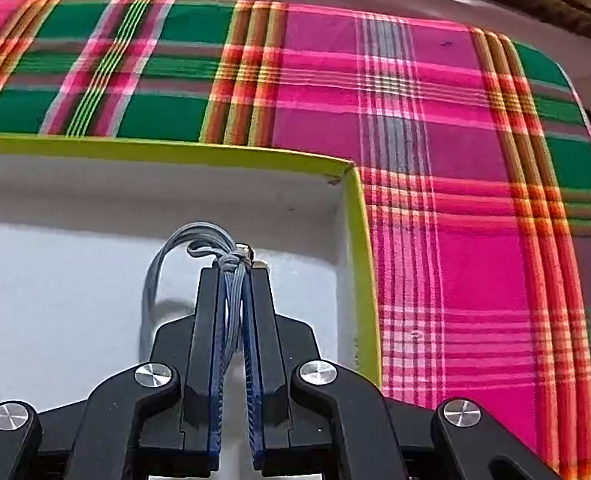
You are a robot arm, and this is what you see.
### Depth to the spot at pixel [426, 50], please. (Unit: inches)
About 9.2 in from the camera.

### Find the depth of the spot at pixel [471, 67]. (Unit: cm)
That's 23.2 cm.

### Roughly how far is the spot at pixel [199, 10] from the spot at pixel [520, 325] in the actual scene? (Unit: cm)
Looks like 22.9 cm.

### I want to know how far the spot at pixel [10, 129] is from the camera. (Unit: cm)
18.4 cm, roughly.

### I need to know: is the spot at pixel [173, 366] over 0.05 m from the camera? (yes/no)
yes

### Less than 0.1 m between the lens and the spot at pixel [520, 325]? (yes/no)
no

